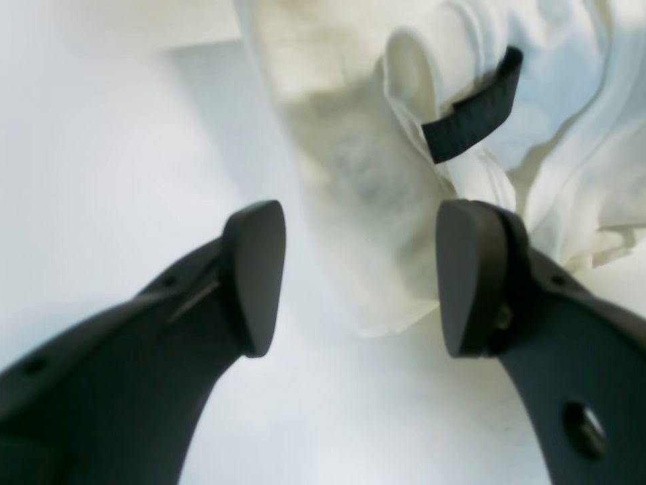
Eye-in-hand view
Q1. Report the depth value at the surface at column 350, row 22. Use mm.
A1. Approximately 191 millimetres.

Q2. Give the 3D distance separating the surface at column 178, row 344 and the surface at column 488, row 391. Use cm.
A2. Approximately 19.5 centimetres.

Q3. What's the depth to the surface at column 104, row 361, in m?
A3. Approximately 0.063 metres.

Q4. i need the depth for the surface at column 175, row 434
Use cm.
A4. Approximately 7.9 centimetres.

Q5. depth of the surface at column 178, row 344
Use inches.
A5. Approximately 3.1 inches.

